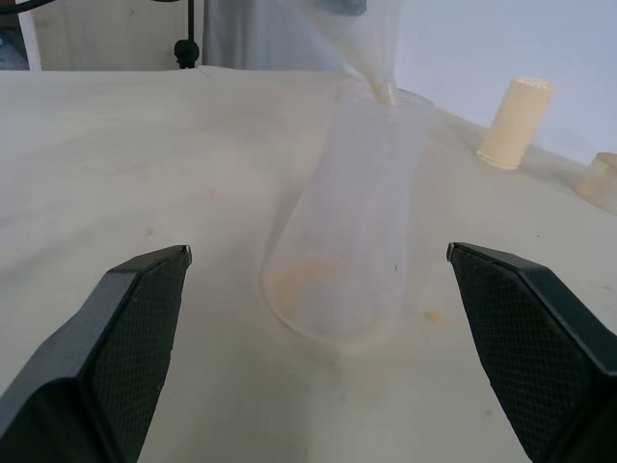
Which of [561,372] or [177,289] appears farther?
[177,289]

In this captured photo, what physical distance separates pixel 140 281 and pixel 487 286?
2.87 inches

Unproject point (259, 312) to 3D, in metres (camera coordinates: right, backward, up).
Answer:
(-0.026, -0.225, -0.048)

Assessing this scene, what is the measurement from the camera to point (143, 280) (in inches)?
2.88

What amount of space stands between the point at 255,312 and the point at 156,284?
150 millimetres

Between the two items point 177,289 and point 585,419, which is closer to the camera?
point 585,419

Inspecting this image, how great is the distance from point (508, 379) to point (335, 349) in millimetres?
143

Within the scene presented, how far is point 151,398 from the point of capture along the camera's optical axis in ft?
0.242

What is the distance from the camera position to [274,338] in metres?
0.210

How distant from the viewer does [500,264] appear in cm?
8.1

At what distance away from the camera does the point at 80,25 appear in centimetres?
96.2

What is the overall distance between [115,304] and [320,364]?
0.501ft

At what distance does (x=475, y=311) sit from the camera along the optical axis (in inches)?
3.50

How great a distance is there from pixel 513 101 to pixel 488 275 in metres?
0.551

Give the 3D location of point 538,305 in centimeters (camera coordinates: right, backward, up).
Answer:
(4.2, -6.7, -1.3)

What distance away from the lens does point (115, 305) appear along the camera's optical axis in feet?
0.215

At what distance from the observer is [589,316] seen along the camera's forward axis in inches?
2.53

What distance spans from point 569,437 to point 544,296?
0.023 m

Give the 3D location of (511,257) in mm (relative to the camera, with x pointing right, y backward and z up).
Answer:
(46, -84, -6)

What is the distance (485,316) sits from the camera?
8.5 centimetres

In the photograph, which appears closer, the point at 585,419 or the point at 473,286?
the point at 585,419
